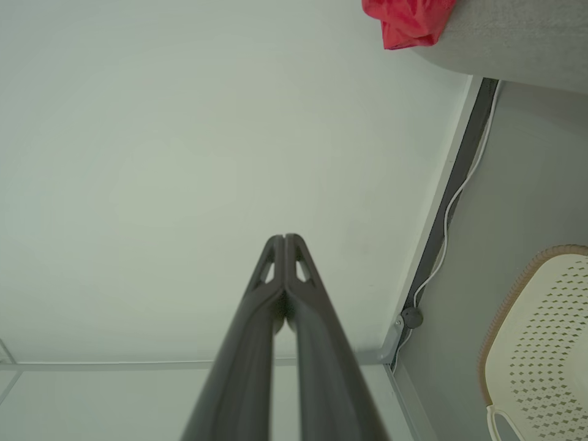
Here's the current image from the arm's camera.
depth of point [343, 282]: 808 mm
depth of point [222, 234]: 683 mm
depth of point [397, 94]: 572 mm
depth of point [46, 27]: 430 mm
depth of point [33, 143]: 515 mm
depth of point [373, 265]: 788 mm
